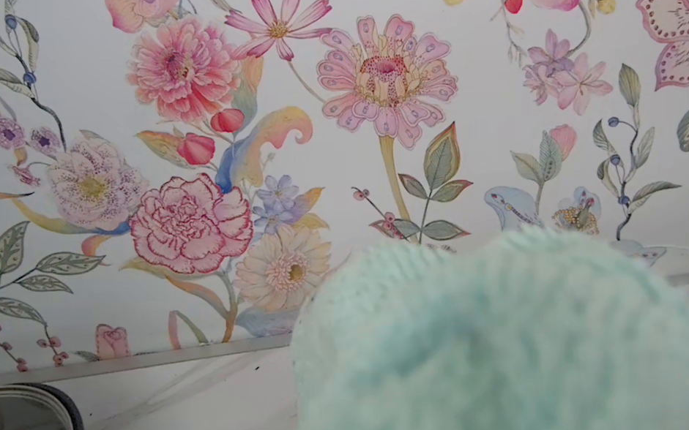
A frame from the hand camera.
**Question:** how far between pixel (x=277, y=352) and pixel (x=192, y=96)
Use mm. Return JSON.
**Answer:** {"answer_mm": 311}

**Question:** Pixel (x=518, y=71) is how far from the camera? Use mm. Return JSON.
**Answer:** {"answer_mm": 495}

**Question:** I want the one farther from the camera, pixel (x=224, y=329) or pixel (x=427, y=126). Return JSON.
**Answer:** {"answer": "pixel (x=224, y=329)"}

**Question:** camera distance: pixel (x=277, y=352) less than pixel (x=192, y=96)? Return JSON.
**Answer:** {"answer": false}

